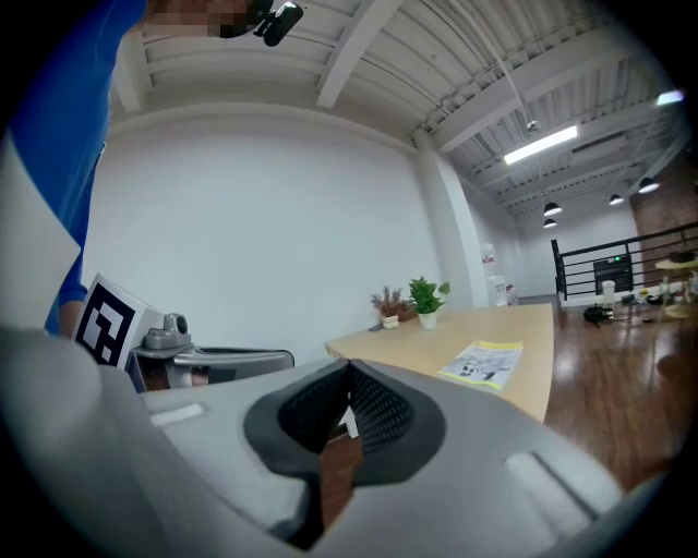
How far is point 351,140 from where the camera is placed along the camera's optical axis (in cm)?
134.4

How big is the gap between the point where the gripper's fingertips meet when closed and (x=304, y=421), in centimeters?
5.0

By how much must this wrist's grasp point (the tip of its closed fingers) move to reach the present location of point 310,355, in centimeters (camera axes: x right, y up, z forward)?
(-24.6, -42.8, 83.6)

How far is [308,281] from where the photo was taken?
1.00 meters

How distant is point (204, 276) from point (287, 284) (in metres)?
0.48

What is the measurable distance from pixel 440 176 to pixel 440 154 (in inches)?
19.19

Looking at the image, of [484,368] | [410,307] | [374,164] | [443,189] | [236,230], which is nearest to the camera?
[484,368]

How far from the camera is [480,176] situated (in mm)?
2632

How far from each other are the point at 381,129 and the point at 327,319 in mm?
2009

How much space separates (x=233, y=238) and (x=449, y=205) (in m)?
2.00

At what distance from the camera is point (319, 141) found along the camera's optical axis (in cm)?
116.9

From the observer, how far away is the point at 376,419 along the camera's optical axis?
68mm

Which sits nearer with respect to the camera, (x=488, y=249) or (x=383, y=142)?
(x=383, y=142)

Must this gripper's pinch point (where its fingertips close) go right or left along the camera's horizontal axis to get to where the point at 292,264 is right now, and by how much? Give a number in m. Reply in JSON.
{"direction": "left", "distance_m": 0.351}

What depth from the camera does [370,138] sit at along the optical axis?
4.834 ft

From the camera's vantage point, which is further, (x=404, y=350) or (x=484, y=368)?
(x=404, y=350)

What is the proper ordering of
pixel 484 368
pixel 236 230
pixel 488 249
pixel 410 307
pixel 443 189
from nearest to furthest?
pixel 484 368 < pixel 236 230 < pixel 410 307 < pixel 443 189 < pixel 488 249

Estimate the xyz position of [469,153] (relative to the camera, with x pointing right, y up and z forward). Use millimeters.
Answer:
(2079, 2202, 2090)

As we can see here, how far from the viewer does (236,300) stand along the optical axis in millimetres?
795

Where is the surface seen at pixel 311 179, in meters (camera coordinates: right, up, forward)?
(-0.296, 0.736, 1.096)

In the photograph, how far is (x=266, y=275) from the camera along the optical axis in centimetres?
89.1

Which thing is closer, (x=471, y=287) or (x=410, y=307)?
(x=410, y=307)

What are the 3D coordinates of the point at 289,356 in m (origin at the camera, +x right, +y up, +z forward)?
(-0.061, -0.078, 0.147)

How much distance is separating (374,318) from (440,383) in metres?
1.16

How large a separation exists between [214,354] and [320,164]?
1436mm

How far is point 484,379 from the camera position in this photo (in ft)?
0.99

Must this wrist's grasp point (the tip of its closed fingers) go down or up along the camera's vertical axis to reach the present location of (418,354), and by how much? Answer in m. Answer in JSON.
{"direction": "down", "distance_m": 0.245}
